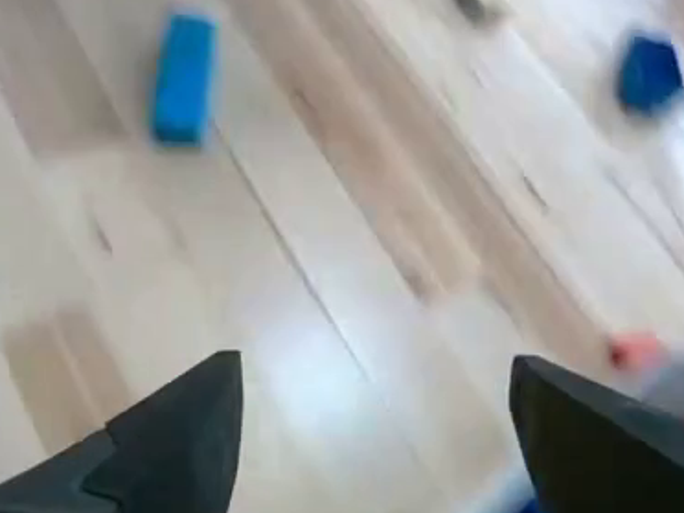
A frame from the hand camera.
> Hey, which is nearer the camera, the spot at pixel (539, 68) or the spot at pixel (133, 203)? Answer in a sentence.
Of the spot at pixel (539, 68) and the spot at pixel (133, 203), the shallower in depth is the spot at pixel (133, 203).
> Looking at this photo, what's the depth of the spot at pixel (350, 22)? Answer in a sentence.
The image puts the spot at pixel (350, 22) at a depth of 0.367 m.
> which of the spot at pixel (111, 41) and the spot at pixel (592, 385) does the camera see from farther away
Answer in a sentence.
As for the spot at pixel (111, 41) and the spot at pixel (592, 385), the farther away is the spot at pixel (111, 41).
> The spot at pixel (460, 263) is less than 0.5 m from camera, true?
Yes
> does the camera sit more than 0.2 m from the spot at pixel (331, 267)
Yes
